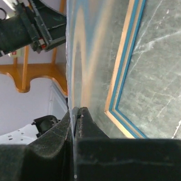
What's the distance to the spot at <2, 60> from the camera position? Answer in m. 0.629m
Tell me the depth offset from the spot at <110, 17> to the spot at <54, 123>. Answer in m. 0.086m
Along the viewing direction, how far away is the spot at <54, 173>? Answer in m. 0.050m
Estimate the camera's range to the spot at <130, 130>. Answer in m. 0.420m
